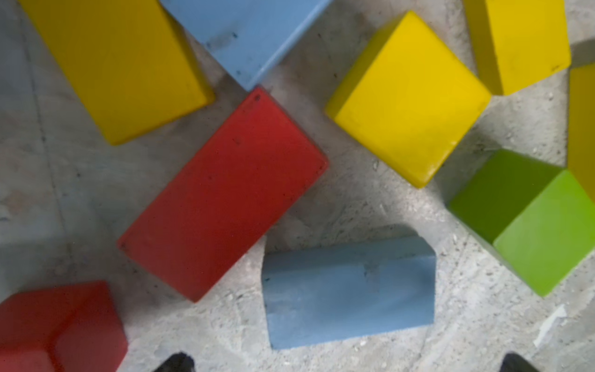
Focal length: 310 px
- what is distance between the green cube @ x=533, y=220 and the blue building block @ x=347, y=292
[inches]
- Looks like 2.5 inches.
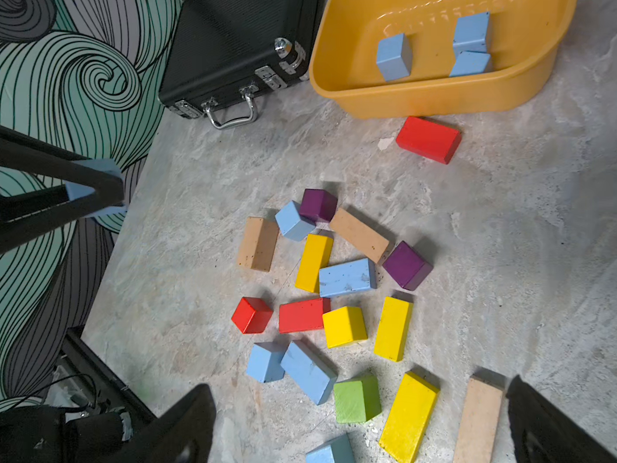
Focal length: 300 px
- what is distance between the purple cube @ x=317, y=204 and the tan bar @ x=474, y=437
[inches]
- Looks like 9.5 inches.
